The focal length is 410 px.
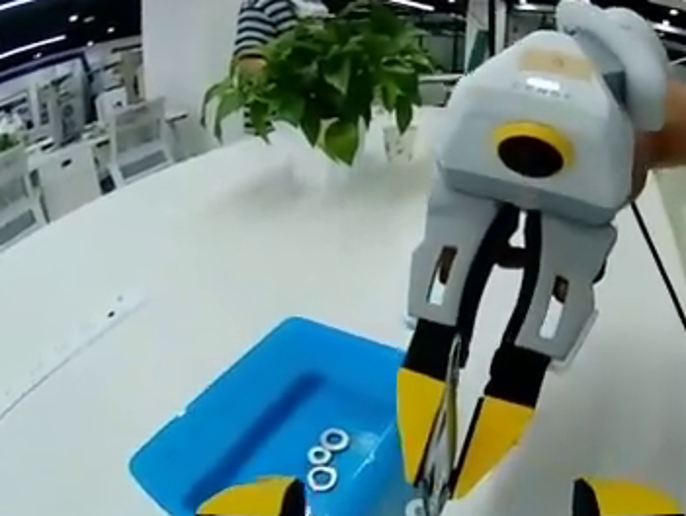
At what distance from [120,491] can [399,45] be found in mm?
686

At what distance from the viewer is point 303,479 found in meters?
0.233

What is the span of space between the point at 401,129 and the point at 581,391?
1.857 ft

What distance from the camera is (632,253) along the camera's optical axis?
1.502ft

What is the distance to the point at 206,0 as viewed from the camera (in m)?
2.702

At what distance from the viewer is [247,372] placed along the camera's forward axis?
0.270m

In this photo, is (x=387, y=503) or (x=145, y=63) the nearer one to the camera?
(x=387, y=503)

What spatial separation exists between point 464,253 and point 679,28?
6604mm

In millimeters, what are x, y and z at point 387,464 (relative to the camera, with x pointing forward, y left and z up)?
(215, -22, -117)

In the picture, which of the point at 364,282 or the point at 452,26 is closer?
the point at 364,282

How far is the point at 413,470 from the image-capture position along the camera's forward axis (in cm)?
14.8

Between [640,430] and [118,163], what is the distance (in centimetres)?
284.6

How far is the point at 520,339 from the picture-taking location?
14.7cm

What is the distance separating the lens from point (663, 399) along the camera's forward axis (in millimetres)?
240

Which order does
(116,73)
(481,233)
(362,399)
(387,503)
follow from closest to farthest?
(481,233) < (387,503) < (362,399) < (116,73)

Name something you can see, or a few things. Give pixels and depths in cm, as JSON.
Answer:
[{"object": "blue container", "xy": [241, 415], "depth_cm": 26.5}]

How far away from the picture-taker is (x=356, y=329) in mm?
373

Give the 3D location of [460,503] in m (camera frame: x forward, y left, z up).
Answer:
(0.206, -0.064, -0.145)
